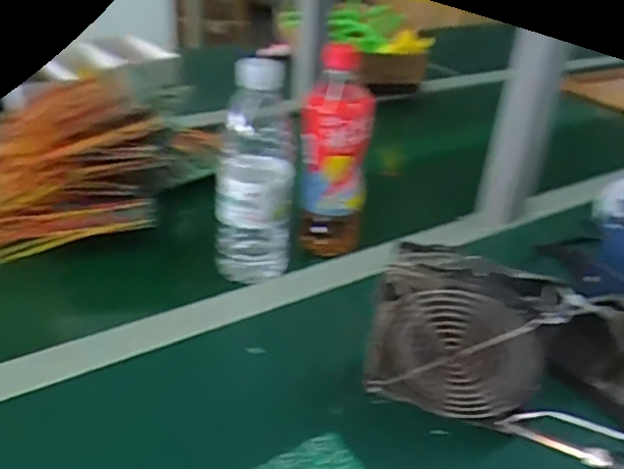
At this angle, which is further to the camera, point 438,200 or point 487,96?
point 438,200

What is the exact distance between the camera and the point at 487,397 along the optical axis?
0.430m

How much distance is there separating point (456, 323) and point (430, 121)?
763mm

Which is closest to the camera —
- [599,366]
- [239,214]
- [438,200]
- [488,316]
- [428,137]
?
[488,316]

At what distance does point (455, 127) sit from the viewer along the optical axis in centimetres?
104.2

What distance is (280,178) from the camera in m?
0.568

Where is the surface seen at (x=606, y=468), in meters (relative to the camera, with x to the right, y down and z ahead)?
(0.179, 0.143, 0.361)

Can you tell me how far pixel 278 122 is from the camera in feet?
1.841

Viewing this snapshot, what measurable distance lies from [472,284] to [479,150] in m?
0.690

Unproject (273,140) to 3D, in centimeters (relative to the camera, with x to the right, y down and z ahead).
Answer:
(-3.6, -8.9, 55.7)

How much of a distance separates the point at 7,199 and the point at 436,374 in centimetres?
48.0

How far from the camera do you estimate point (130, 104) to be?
2.141 ft

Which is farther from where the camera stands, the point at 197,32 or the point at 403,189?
the point at 197,32

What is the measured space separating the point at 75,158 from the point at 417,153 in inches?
30.57

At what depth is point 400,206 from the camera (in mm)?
1450

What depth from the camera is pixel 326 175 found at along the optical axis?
585mm

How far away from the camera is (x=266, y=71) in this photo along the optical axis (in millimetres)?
519

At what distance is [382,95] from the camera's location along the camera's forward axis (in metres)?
1.225

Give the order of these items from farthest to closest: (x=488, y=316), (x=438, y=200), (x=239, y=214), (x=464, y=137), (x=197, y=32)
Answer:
(x=197, y=32)
(x=438, y=200)
(x=464, y=137)
(x=239, y=214)
(x=488, y=316)

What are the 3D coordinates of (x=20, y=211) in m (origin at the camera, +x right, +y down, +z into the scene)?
(-0.311, -0.025, 0.633)

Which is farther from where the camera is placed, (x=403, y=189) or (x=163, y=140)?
(x=403, y=189)

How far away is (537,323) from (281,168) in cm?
27.8

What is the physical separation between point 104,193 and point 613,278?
51.2 cm
